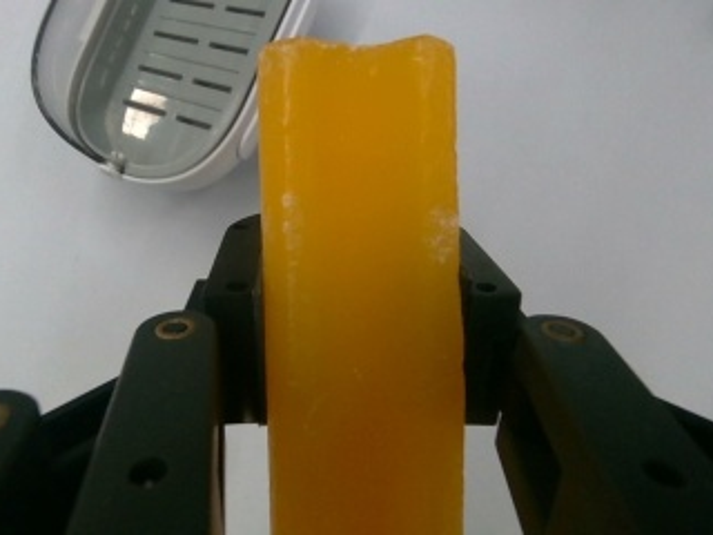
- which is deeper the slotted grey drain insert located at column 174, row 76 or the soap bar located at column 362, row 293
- the slotted grey drain insert
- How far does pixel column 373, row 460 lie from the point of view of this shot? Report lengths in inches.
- roughly 3.1 in
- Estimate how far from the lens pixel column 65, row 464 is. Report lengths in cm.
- roughly 6.1 cm
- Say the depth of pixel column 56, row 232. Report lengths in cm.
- roughly 22.2 cm
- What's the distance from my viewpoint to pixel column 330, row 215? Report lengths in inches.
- roughly 3.1 in
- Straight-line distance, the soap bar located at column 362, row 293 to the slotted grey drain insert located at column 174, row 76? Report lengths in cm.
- roughly 16.2 cm
